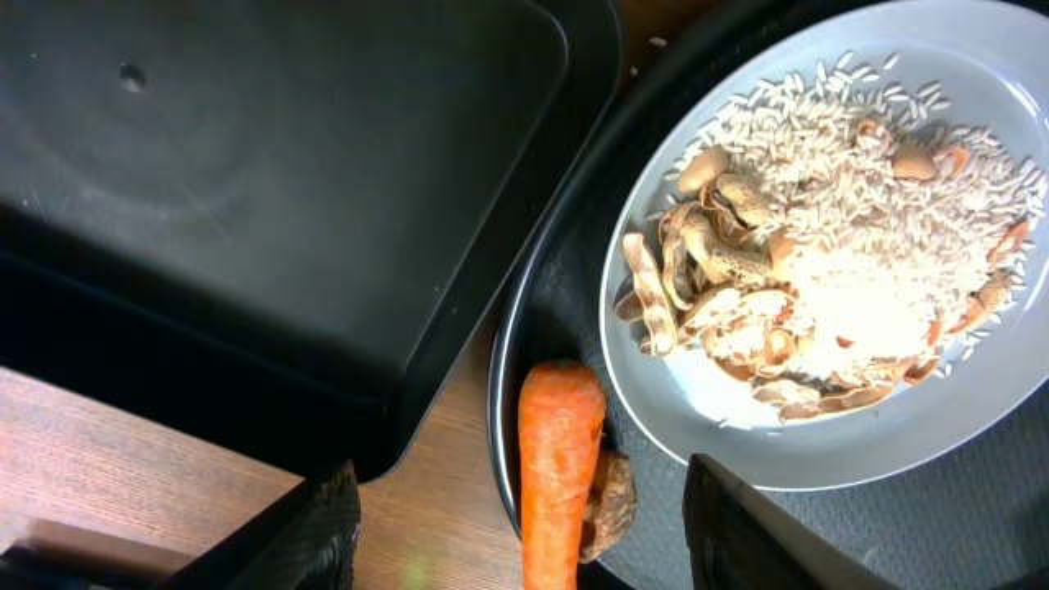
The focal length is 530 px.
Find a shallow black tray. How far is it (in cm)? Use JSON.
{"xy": [286, 161], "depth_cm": 18.5}
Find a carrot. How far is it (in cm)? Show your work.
Location: (563, 395)
Edges: (522, 475), (592, 475)
Size in the image = 592 - 522 = 70 px
Physical size: about 2.7 cm
Distance from the camera = focal length * physical size / size in the image = 530 * 2.7 / 70 = 20.4 cm
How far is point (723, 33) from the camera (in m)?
0.161
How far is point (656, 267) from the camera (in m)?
0.191
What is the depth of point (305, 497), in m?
0.077
